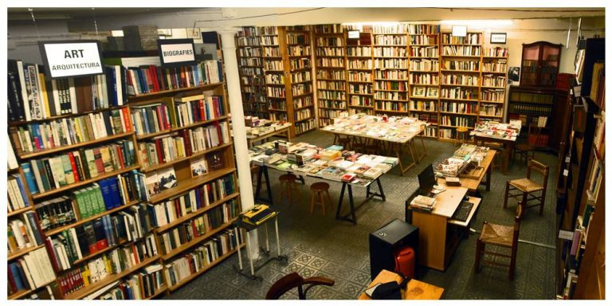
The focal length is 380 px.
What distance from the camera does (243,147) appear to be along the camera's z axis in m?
4.52

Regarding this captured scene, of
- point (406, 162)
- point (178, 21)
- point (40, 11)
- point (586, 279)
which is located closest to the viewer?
point (586, 279)

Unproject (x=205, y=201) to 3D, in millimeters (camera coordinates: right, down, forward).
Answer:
(-1190, 569, 4449)

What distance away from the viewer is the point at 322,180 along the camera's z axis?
7168 millimetres

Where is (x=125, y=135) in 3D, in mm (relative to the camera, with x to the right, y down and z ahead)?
(-1734, -172, 3619)

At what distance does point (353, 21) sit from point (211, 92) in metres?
2.58

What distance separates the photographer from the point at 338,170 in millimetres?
5559

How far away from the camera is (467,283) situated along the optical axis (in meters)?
4.13

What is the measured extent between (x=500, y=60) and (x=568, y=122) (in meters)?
2.97

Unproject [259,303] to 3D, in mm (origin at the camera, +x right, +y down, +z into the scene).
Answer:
(-207, 668, 1677)

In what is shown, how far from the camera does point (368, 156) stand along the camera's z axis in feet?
20.0

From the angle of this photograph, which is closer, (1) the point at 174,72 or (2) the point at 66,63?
(2) the point at 66,63

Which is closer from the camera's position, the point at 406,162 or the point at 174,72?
the point at 174,72

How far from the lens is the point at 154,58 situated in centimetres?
394

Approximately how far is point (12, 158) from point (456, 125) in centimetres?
874

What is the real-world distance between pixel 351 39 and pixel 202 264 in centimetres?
728

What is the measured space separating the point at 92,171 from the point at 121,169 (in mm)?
258

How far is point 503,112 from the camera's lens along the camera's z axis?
8719 millimetres

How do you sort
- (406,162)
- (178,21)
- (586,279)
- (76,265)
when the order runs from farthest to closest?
(406,162) → (178,21) → (76,265) → (586,279)

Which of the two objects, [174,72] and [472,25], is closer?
[174,72]

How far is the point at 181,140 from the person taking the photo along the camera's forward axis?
163 inches

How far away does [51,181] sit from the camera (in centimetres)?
326

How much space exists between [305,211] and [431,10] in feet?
11.3
